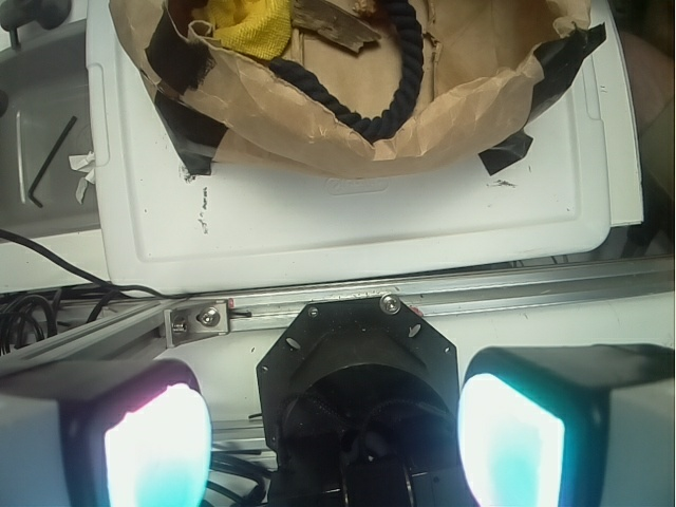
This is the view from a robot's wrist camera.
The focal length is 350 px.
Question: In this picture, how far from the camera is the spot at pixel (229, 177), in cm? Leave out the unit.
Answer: 26.9

